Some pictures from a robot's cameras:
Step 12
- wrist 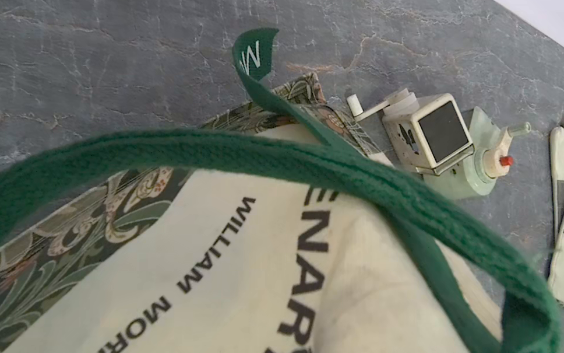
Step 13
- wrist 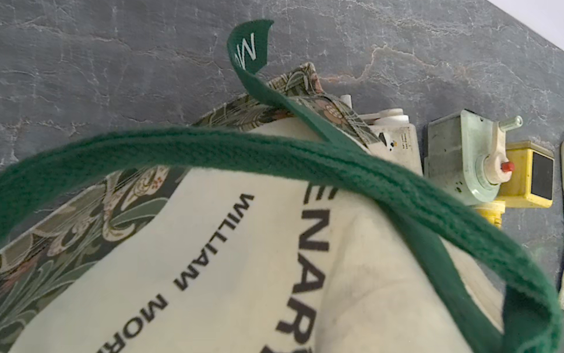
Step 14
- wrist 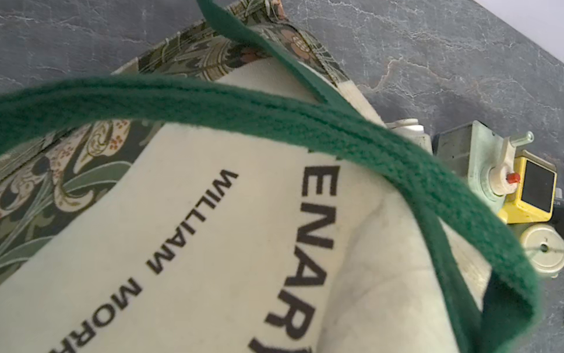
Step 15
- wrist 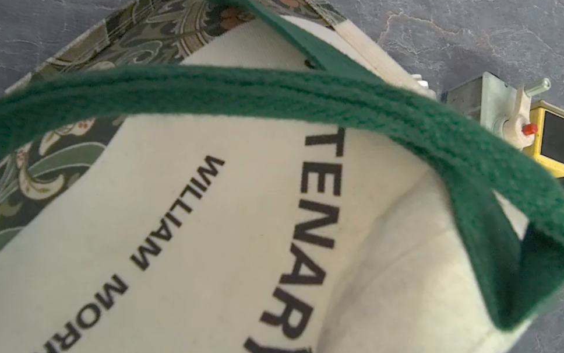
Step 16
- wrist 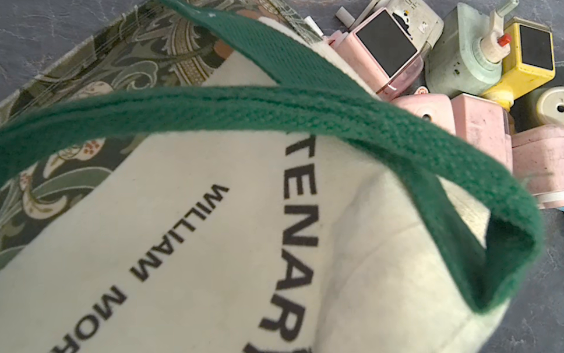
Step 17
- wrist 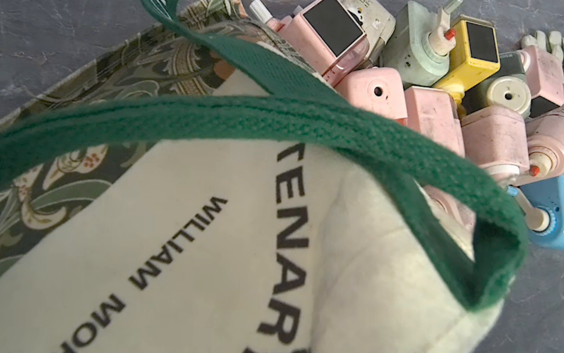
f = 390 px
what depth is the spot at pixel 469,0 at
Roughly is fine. 22 inches
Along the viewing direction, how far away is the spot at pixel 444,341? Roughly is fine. 3 inches
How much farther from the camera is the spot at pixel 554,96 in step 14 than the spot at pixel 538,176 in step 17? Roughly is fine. 5 inches
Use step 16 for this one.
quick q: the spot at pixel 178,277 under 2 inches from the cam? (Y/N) N
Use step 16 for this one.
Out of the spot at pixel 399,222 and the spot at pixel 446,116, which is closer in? The spot at pixel 399,222
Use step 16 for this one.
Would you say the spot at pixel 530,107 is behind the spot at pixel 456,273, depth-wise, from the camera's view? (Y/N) Y
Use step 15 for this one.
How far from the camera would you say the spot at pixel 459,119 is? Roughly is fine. 3 inches
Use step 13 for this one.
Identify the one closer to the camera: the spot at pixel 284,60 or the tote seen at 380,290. The tote seen at 380,290
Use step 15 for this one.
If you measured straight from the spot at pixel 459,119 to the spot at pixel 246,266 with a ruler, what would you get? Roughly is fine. 3 inches
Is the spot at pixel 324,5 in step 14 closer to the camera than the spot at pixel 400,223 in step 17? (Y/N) N
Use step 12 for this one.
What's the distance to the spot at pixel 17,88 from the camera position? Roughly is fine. 11 inches
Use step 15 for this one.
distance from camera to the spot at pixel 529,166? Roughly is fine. 3 inches
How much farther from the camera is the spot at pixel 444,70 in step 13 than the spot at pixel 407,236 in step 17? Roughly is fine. 15 inches
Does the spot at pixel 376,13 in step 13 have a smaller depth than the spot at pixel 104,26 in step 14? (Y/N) N
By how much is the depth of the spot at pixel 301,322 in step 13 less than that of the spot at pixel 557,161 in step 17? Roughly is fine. 13 inches
